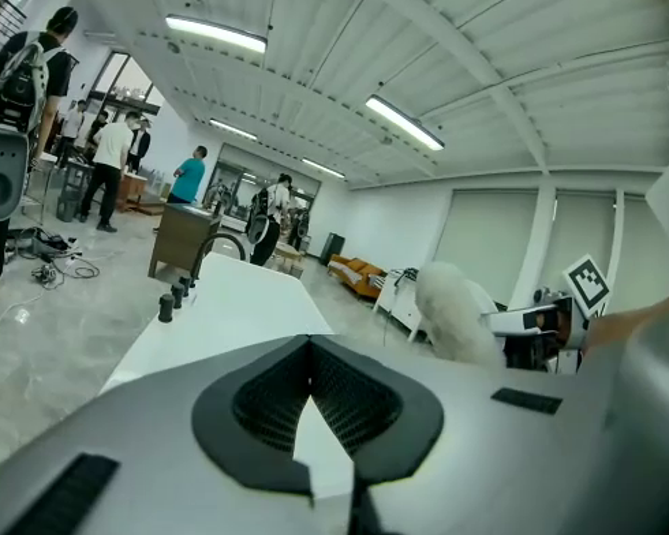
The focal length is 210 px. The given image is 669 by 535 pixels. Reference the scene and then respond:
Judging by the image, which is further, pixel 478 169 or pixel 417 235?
pixel 417 235

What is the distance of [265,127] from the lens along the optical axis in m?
3.843

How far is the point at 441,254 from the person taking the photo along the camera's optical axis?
3418 mm

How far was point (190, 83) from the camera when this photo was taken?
2.362 m

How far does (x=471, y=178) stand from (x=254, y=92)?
156.11 inches

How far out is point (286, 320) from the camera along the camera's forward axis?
0.969 meters

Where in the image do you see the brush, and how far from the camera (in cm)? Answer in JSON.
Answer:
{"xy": [453, 311], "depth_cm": 24.9}

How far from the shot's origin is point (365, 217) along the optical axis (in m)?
5.444

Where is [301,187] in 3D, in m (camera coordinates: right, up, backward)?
(-0.825, 2.018, -4.900)

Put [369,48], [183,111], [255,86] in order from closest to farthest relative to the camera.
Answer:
1. [369,48]
2. [255,86]
3. [183,111]

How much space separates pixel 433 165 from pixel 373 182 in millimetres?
1834

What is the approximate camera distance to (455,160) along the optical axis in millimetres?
2947

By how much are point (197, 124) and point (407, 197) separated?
5410mm

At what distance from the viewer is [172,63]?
5.612ft

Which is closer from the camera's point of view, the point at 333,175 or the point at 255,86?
the point at 255,86

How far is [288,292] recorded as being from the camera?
133.1 cm

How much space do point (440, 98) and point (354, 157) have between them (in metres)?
2.773

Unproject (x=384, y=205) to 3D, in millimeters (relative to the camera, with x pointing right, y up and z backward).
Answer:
(1247, 1498, -4898)
